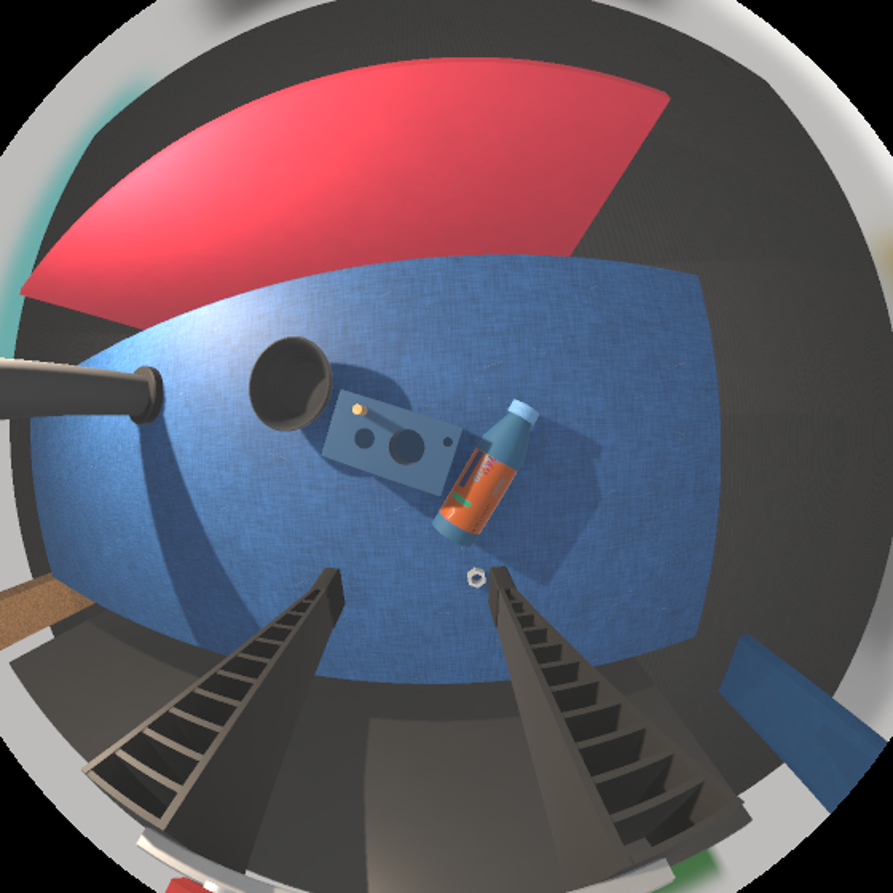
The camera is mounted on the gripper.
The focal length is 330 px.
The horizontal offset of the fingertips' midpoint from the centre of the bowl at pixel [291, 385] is 0.19 m.
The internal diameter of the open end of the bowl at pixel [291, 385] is 0.10 m.
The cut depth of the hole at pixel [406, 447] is 0.03 m.
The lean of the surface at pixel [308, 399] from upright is 89 deg.
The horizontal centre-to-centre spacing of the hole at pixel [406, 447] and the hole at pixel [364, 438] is 0.04 m.
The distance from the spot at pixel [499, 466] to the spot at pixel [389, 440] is 0.10 m.
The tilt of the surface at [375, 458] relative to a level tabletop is 0 deg.
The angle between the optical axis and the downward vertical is 3 deg.
